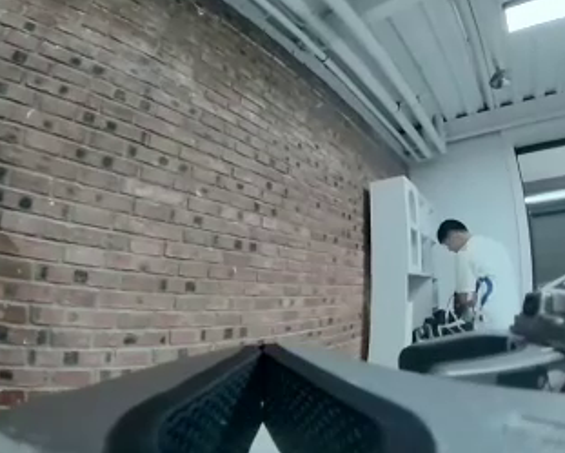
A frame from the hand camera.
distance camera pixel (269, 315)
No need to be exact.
1.16 metres
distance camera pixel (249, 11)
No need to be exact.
1.22 metres
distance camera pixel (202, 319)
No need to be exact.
0.92 metres
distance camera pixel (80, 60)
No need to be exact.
0.63 metres
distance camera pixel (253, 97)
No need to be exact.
1.20 metres
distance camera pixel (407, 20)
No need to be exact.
1.52 metres
